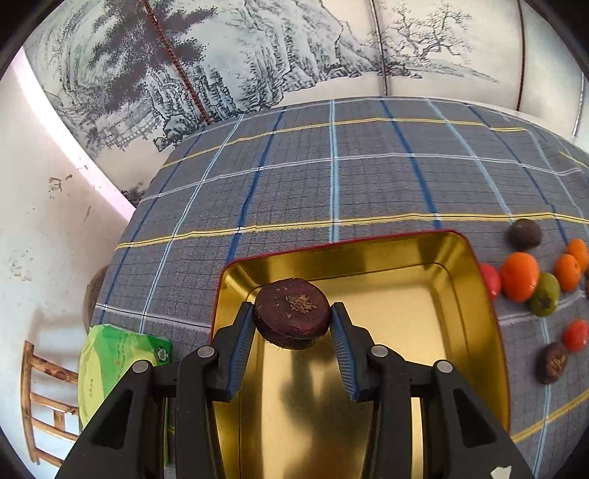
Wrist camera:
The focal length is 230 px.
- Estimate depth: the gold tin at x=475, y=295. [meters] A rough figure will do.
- Measured from the camera, the gold tin at x=475, y=295 is 0.11 m away.
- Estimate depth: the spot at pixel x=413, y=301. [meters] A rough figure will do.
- Measured from the camera, the spot at pixel x=413, y=301 is 0.15 m away.
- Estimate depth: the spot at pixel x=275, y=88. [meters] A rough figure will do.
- Measured from the camera, the spot at pixel x=275, y=88 is 0.47 m away.
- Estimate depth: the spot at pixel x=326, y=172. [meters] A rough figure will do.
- Measured from the camera, the spot at pixel x=326, y=172 is 0.26 m away.
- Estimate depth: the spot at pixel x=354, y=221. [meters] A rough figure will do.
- Measured from the camera, the spot at pixel x=354, y=221 is 0.21 m away.
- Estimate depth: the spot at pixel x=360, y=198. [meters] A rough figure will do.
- Measured from the camera, the spot at pixel x=360, y=198 is 0.22 m away.
